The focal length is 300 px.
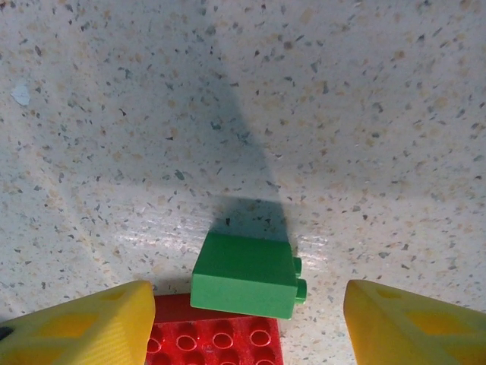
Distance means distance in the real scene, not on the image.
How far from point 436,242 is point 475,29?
0.277 ft

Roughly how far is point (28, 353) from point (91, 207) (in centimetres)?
8.6

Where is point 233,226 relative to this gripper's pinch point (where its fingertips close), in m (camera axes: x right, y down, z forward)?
(-0.006, -0.016, 0.041)

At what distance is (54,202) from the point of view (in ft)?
0.45

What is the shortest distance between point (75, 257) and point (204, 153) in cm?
8.5

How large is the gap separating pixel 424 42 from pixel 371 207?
0.07 meters

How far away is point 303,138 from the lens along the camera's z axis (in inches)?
4.71

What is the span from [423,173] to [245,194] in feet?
0.24

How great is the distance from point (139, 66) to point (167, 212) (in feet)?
0.20

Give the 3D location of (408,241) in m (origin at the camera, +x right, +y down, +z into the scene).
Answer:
(0.073, 0.025, 0.130)

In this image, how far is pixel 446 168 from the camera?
12.0 cm

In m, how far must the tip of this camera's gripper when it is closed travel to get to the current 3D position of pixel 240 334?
0.05

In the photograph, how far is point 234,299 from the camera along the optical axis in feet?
0.36

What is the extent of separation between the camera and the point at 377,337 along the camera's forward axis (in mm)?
72

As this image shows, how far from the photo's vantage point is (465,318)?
0.215ft

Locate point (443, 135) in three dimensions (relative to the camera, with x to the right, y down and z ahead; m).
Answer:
(0.078, -0.020, 0.116)

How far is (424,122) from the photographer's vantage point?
0.12 meters

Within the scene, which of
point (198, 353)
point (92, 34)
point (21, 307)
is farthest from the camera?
point (21, 307)

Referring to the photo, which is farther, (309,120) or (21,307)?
(21,307)

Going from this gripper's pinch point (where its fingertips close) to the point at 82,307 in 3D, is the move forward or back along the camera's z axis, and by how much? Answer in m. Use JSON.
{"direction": "back", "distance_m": 0.021}

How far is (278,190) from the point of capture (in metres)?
0.13

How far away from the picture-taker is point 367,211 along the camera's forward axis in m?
0.13

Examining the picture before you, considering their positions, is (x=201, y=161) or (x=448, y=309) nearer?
(x=448, y=309)

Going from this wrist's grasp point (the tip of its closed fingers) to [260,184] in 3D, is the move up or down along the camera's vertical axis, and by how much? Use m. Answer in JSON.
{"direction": "up", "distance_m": 0.035}

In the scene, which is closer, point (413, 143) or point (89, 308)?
point (89, 308)

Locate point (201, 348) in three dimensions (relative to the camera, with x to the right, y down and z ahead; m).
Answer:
(-0.019, 0.073, 0.132)

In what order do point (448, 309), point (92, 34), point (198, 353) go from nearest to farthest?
point (448, 309) < point (92, 34) < point (198, 353)
